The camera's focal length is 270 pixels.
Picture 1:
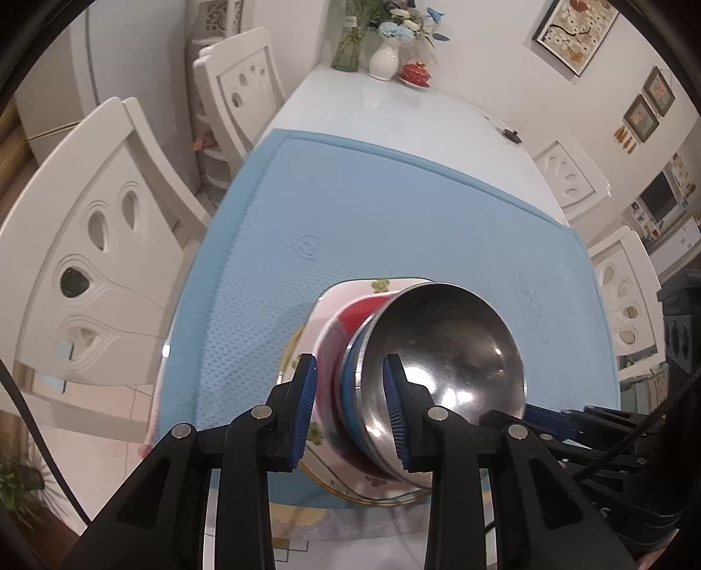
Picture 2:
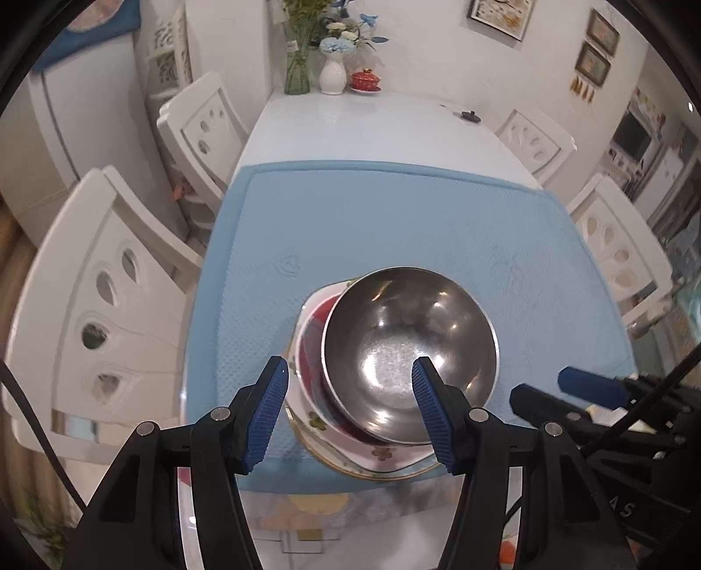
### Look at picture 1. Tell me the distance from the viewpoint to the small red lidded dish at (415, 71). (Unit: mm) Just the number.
631

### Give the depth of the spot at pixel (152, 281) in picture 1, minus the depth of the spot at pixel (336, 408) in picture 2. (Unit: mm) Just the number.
129

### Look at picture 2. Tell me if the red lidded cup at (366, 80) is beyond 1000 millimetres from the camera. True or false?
false

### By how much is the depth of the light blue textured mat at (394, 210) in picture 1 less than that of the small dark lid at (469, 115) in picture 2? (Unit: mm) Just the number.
397

